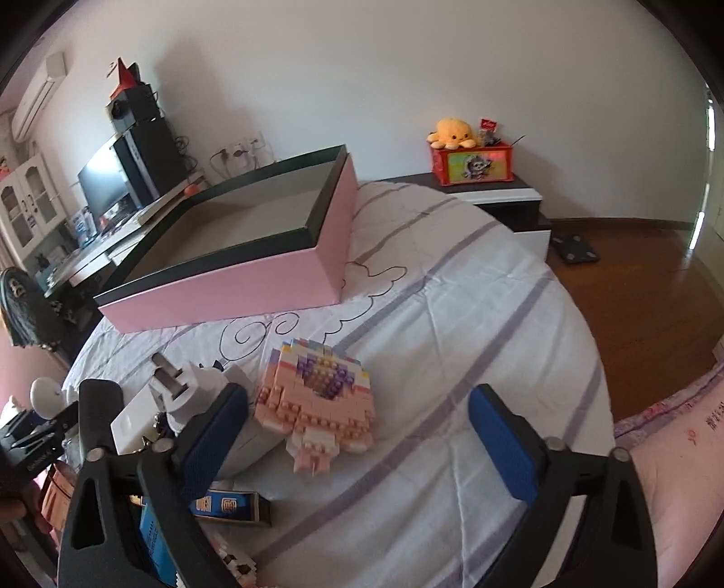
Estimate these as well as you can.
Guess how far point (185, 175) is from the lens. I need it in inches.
41.5
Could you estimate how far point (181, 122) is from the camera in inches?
37.0
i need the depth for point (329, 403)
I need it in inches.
4.2
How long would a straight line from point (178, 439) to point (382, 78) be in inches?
50.9
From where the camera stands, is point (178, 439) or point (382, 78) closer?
point (178, 439)
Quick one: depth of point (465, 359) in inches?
5.2
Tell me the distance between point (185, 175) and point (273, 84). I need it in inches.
23.6
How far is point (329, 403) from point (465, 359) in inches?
2.8
